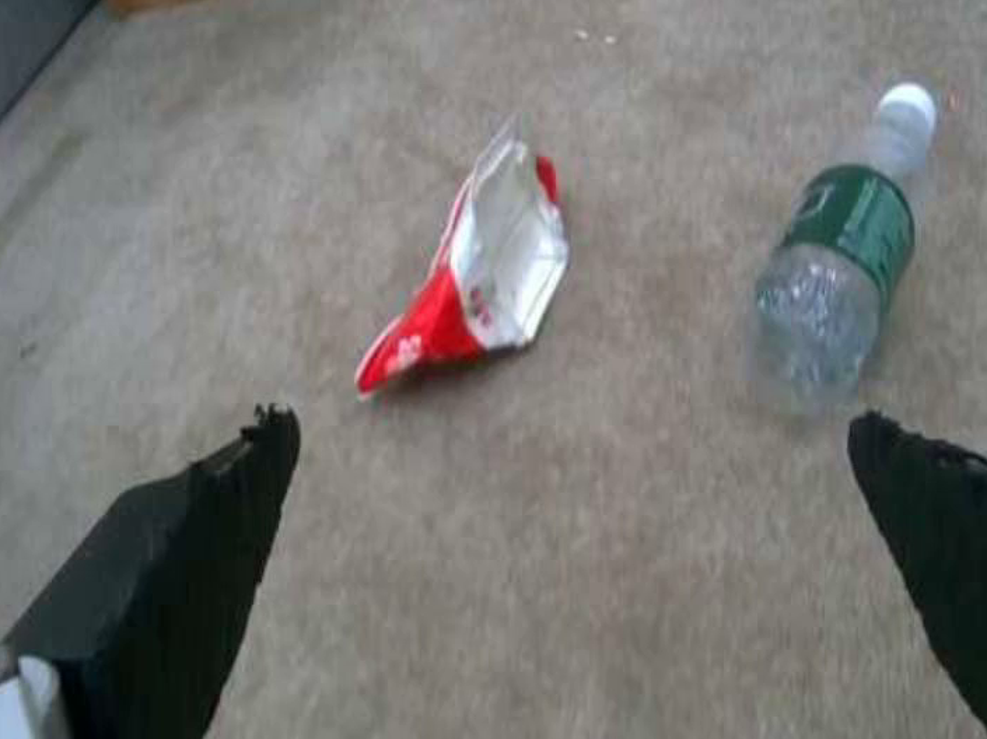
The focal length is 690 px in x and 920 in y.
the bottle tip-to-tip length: 175 millimetres
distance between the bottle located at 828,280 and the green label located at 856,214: 34 millimetres
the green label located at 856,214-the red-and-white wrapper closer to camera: The green label
